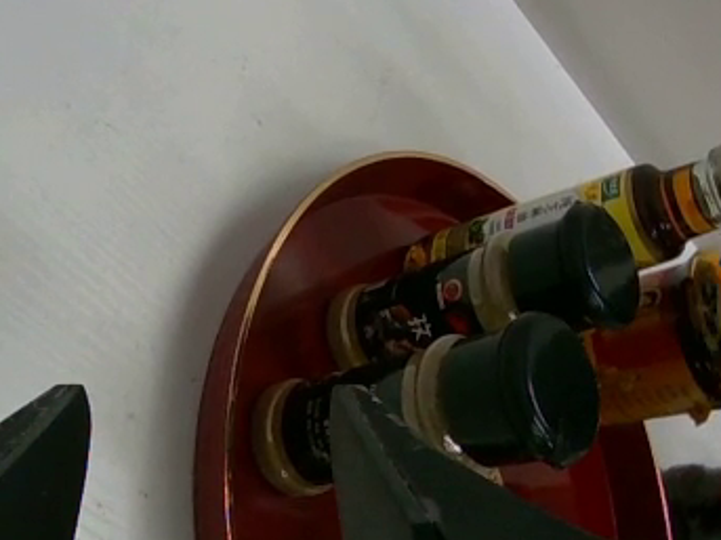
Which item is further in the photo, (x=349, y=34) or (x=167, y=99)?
(x=349, y=34)

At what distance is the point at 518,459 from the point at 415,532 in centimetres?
14.2

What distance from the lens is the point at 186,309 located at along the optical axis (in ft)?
0.891

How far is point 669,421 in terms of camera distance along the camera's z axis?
0.551m

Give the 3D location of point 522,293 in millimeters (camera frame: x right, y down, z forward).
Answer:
(49, 8, 265)

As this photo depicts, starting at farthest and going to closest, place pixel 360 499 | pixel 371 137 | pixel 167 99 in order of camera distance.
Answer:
pixel 371 137 > pixel 167 99 > pixel 360 499

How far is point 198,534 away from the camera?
0.802 ft

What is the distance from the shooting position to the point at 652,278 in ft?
1.100

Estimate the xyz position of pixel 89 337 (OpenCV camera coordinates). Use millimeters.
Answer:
(-82, 20, 239)

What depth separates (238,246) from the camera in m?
0.299

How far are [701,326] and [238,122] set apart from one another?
186mm

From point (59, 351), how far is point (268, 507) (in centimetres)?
8.9

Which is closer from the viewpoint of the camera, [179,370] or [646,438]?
[179,370]

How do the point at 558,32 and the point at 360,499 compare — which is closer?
the point at 360,499

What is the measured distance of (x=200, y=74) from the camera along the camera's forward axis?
0.310 meters

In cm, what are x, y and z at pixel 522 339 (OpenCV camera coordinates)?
(4.1, 1.8, 21.7)

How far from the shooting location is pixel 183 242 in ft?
0.916

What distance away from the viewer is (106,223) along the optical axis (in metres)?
0.256

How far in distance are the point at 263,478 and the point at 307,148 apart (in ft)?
0.469

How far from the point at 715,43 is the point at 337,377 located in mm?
432

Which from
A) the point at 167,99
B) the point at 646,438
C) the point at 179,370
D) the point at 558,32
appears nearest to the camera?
the point at 179,370

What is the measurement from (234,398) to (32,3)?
0.145 metres

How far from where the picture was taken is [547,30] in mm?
588
